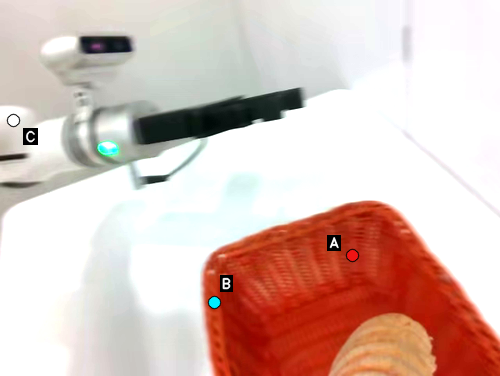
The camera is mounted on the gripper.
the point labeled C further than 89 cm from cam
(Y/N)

N

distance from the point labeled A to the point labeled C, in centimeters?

38.7

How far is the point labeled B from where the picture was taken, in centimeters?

41.7

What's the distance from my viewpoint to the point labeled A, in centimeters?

47.8

